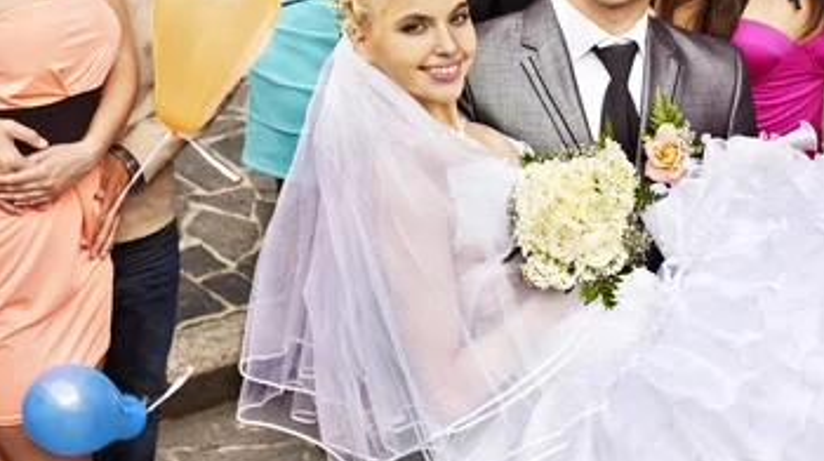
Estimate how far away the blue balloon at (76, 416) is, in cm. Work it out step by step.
Edge pixels: (20, 409), (148, 410)
Actual size ≈ 23.6 cm
Size in pixels = sqrt((148 - 20)^2 + (410 - 409)^2) = 128 px
Focal length ≈ 2100 px
Distance from the camera = focal length * actual size / size in pixels = 2100 * 23.6 / 128 = 387.2 cm
